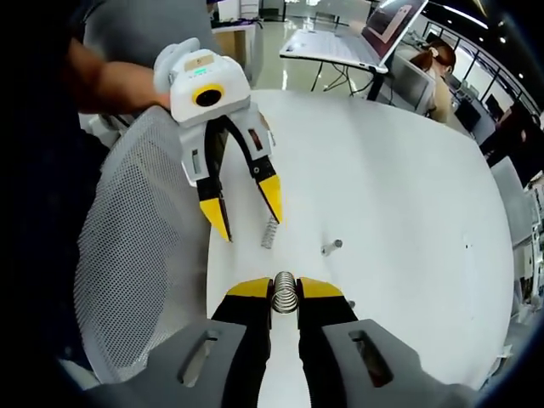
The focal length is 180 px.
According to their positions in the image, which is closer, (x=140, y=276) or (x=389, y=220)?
(x=140, y=276)

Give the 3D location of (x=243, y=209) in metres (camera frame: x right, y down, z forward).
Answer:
(-0.058, 0.013, 0.292)

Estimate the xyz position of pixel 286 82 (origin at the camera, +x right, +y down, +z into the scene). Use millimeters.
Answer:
(85, -1418, 1818)

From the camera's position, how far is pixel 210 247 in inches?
10.32

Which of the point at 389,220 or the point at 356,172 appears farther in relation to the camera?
the point at 356,172

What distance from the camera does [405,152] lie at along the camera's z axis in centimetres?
37.2

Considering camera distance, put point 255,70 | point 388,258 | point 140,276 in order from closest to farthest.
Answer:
point 140,276
point 388,258
point 255,70

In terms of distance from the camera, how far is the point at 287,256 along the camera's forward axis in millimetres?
259

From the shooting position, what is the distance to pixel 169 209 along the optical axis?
23.2cm

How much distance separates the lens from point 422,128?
438mm

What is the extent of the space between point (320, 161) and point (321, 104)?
0.216 m

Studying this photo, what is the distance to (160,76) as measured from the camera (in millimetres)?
100

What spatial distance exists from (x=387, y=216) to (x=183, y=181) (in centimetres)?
36.2

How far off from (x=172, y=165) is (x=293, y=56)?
358 mm

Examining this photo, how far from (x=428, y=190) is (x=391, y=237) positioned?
0.191m

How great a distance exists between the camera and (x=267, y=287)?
0.096m

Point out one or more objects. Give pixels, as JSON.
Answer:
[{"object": "spring", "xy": [285, 291]}]

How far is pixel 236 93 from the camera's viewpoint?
0.134 m
